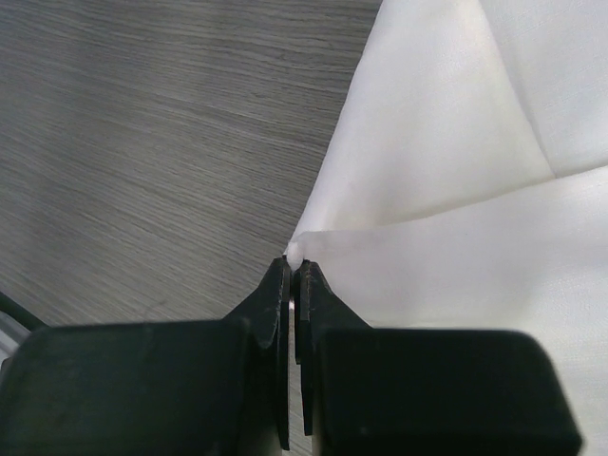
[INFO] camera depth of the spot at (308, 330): 0.09 m.
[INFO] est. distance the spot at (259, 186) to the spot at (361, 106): 0.09 m.
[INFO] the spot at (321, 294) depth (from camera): 0.10 m.
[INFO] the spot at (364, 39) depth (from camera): 0.21 m.
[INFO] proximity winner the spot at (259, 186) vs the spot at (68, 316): The spot at (259, 186).
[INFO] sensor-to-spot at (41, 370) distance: 0.03 m.
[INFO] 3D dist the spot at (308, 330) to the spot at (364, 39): 0.18 m.
